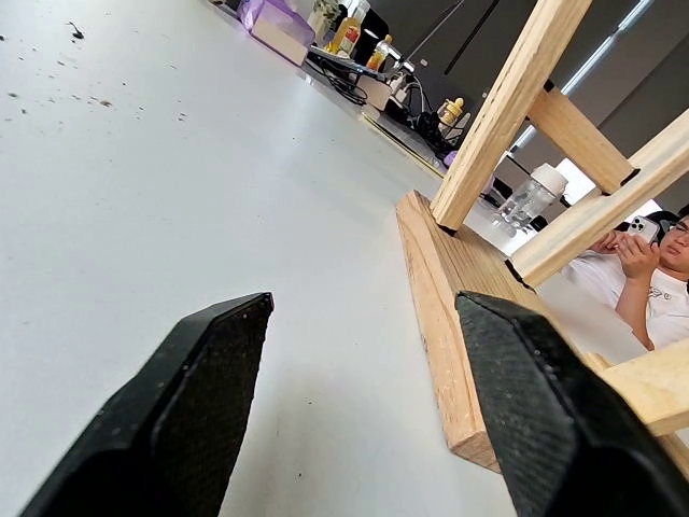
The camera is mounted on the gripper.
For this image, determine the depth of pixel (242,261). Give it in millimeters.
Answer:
127
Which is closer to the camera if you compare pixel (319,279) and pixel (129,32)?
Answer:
pixel (319,279)
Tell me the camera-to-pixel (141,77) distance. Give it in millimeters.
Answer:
184
